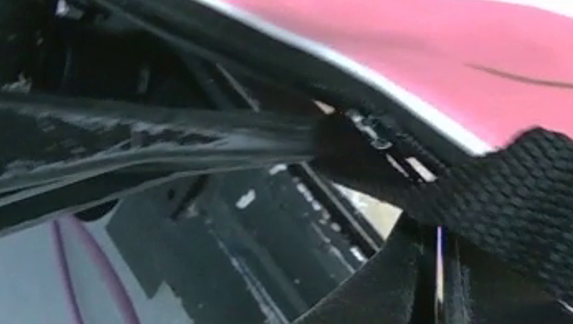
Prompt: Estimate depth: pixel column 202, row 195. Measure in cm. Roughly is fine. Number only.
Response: 45

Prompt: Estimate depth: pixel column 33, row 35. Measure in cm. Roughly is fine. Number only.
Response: 41

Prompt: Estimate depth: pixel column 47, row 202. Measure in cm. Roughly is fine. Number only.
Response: 16

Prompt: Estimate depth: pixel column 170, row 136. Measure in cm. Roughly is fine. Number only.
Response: 13

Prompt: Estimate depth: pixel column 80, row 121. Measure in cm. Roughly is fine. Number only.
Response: 12

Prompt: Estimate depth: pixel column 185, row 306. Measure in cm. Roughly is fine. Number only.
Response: 44

